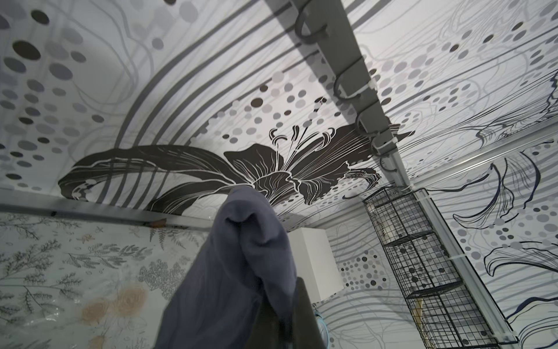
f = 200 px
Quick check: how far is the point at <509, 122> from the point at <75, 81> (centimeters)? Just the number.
80.3
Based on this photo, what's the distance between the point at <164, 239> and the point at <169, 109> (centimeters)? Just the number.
28.7
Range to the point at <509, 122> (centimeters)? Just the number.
48.3
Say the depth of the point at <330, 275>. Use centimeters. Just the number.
57.6
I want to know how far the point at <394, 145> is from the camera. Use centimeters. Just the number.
34.5
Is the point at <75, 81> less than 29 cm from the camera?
yes
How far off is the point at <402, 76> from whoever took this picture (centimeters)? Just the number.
27.8
